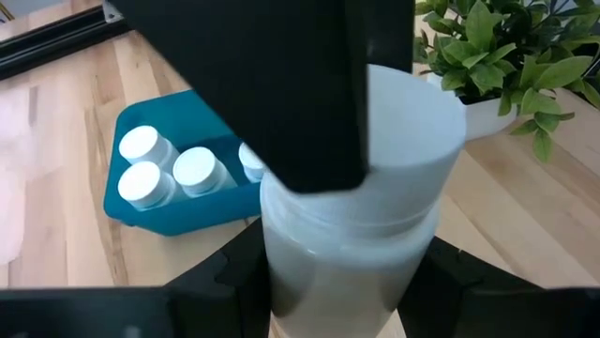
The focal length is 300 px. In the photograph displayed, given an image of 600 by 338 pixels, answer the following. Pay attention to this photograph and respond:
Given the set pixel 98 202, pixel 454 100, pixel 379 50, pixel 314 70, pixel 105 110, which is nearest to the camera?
pixel 314 70

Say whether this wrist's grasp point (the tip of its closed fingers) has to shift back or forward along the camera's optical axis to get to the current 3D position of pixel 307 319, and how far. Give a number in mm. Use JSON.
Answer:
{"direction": "back", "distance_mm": 32}

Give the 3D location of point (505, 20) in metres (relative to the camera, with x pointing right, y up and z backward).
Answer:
(0.152, 0.113, -0.224)

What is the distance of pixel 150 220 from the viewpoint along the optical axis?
0.802 feet

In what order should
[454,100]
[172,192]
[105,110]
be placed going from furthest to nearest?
1. [105,110]
2. [172,192]
3. [454,100]

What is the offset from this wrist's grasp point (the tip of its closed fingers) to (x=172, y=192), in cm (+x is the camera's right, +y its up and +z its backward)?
(-11.8, 0.3, -14.2)

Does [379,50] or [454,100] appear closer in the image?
[454,100]

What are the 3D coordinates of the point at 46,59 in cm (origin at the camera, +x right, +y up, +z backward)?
(-39.4, 17.4, -46.3)

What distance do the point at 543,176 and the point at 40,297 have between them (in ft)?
1.139

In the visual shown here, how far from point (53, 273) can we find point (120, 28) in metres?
0.378

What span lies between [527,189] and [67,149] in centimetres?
50.3

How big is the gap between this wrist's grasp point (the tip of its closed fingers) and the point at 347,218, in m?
0.058

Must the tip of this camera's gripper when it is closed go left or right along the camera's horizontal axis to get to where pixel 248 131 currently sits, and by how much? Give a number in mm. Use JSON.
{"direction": "left", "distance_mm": 17}

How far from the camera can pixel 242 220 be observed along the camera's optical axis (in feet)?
0.952

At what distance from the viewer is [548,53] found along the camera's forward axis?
225 mm

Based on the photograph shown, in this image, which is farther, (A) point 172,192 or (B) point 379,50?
(A) point 172,192

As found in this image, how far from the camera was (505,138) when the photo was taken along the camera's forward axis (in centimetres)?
29.9

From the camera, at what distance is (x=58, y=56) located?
1.529 ft

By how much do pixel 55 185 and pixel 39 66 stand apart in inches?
9.91

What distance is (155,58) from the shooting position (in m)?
0.439

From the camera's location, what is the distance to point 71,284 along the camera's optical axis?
0.917 ft

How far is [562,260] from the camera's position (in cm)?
23.8

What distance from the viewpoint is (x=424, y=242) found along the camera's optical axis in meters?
0.061

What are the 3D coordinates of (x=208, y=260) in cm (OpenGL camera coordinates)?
(-2.1, -2.0, -6.9)

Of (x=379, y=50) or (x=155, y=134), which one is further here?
(x=155, y=134)

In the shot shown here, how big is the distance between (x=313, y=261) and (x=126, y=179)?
0.233m

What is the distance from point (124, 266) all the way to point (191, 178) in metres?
0.125
